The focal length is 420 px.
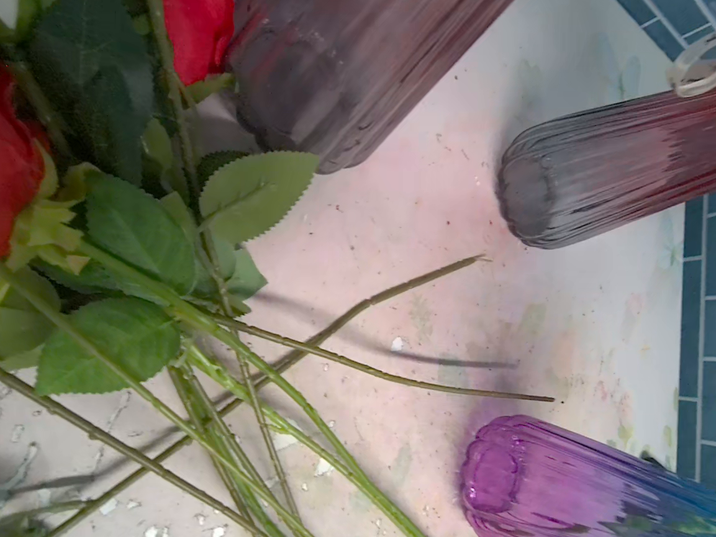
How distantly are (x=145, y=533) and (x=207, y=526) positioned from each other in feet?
0.100

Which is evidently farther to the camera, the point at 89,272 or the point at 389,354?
the point at 389,354

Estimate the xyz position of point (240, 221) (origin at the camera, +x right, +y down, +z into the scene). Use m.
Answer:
(-0.054, -0.018, 0.207)

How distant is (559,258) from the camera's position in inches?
16.94

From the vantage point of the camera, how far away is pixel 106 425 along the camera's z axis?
0.215 m

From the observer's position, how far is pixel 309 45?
7.85 inches

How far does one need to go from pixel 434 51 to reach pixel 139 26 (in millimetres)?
122

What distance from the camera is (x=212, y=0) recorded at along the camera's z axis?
0.219m

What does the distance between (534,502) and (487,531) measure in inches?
2.16

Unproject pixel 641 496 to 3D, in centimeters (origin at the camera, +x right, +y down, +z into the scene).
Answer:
(17.8, 13.3, 22.6)

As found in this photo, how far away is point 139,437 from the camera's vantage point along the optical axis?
8.68 inches

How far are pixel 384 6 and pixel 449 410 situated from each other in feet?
0.868

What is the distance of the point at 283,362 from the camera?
0.866ft

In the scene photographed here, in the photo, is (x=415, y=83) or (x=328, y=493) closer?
(x=415, y=83)

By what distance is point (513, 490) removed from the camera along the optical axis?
0.284 m

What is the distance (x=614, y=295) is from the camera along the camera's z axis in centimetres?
48.6

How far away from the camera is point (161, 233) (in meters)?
0.185

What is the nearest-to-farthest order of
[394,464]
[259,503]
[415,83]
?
1. [415,83]
2. [259,503]
3. [394,464]

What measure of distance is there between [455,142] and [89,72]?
0.262m

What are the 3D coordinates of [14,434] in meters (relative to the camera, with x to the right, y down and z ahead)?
(-0.155, 0.071, 0.198)

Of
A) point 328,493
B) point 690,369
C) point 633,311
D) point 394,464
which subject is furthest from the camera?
point 690,369

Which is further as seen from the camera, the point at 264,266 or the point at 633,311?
the point at 633,311

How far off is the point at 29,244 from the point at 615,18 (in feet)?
2.040
